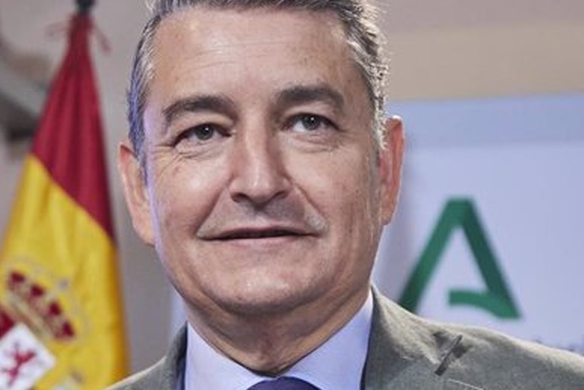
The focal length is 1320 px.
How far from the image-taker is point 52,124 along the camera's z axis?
10.6ft

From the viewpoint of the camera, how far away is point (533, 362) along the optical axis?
1.59 metres

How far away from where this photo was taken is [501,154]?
315cm

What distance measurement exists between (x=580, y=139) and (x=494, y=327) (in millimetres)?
488

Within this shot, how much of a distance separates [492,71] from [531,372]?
1.90m

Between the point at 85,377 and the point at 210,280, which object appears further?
the point at 85,377

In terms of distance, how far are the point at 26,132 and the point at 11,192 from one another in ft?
0.55

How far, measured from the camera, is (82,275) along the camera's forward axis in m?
3.08

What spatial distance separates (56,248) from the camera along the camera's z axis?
311 cm

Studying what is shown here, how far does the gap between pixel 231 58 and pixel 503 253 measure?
5.40 ft

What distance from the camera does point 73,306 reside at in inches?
120

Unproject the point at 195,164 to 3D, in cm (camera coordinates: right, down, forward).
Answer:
(-11, -4, 155)

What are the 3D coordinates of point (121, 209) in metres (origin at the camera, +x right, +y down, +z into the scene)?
(-0.45, 0.04, 3.48)

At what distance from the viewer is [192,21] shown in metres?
1.63

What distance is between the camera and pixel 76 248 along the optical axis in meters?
3.11

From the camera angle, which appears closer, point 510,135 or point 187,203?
point 187,203

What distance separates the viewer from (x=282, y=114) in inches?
60.6

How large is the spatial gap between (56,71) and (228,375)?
2.01 meters

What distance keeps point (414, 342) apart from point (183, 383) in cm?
30

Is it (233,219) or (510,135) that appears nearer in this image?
(233,219)

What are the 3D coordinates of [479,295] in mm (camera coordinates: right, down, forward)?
(435, 233, 3068)
